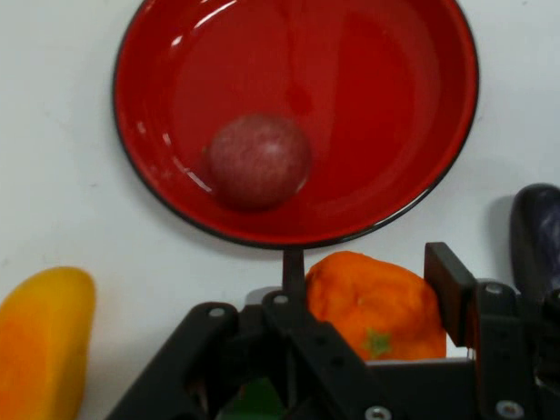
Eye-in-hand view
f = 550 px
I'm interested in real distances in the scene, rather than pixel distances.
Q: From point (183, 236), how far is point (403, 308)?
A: Approx. 22.8 cm.
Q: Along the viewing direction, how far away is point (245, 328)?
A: Approx. 14.2 cm.
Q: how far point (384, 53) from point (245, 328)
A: Approx. 30.7 cm.
